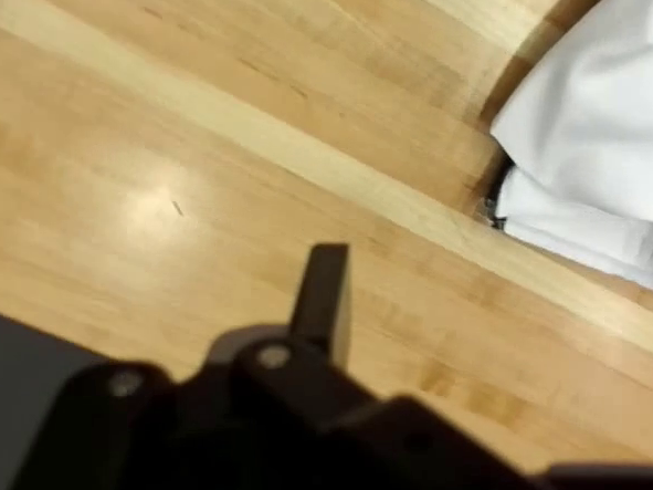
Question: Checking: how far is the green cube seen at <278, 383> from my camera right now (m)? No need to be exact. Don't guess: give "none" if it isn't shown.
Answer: none

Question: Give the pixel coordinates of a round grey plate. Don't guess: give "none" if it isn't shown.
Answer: none

